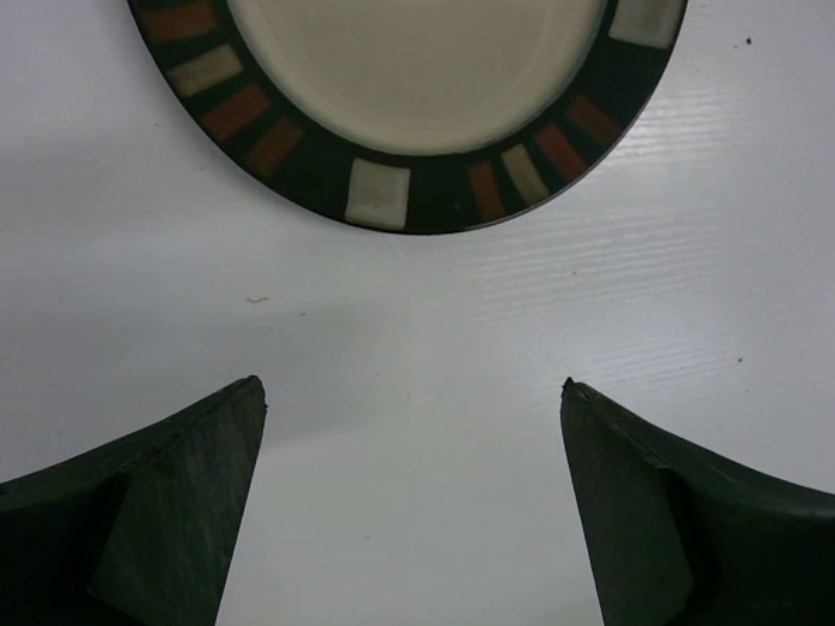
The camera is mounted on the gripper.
Compute the distance along the gripper's forward axis from the finger tips to the dark-rimmed plate seen at (x=404, y=70). I need it in cm.

About 15.0 cm, forward only.

Side offset from my fingertips to the dark-rimmed plate seen at (x=404, y=70) (cm)?

My estimate is 0.6 cm left.

